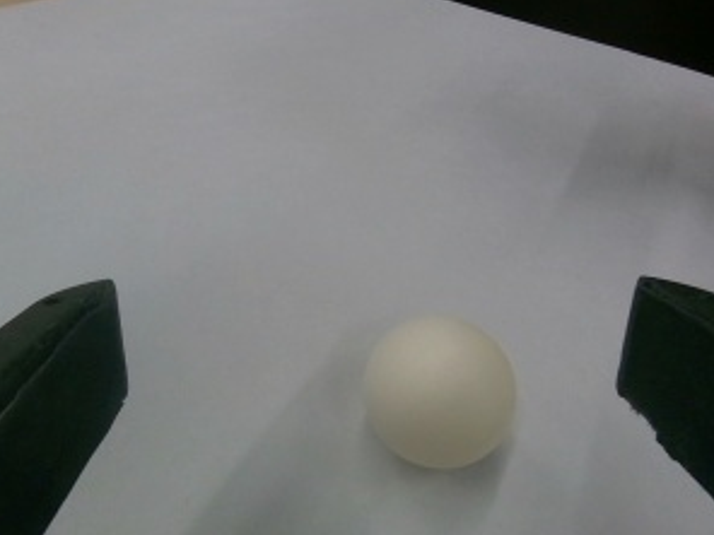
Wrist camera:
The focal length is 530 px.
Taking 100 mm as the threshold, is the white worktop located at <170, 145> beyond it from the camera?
yep

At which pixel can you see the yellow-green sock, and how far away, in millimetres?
I can't tell, because I don't see any yellow-green sock.

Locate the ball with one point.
<437, 389>

